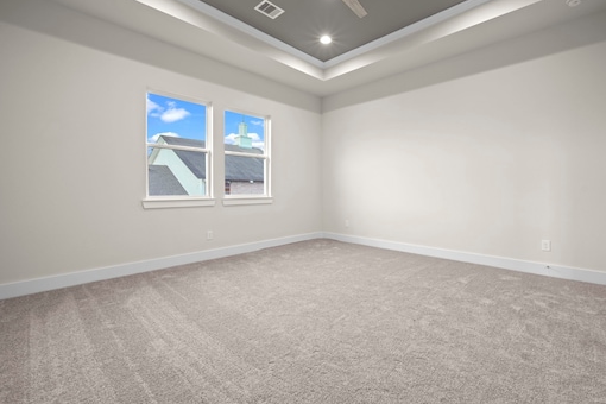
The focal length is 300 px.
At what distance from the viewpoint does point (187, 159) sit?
4434mm

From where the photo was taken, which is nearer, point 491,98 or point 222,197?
point 491,98

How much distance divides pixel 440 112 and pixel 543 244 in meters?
2.22

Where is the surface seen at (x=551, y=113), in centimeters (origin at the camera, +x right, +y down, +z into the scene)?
(296, -106, 329)

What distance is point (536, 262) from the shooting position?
136 inches

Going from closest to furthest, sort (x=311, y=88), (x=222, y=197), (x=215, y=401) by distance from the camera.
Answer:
(x=215, y=401)
(x=222, y=197)
(x=311, y=88)

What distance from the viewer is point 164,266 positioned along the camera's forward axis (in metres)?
4.05

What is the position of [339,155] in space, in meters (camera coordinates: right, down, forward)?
(0.74, -0.94, 5.82)

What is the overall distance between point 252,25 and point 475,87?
3.15 meters

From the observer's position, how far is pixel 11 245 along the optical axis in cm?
309

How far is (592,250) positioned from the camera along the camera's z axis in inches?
121

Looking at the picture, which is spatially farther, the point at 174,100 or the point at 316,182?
the point at 316,182

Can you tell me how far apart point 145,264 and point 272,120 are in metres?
2.99

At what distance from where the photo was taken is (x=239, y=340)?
6.98 ft

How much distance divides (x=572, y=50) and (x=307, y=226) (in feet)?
15.3

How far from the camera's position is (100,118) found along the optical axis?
139 inches

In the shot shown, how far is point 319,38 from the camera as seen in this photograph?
13.9 ft

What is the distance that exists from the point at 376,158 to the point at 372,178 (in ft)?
1.20

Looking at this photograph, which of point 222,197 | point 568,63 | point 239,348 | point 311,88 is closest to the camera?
point 239,348

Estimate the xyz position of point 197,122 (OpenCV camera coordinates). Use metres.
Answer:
(-1.54, -1.19, 4.51)

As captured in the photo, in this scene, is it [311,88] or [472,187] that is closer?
[472,187]

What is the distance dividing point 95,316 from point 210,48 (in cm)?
338

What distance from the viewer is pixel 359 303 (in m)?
2.71
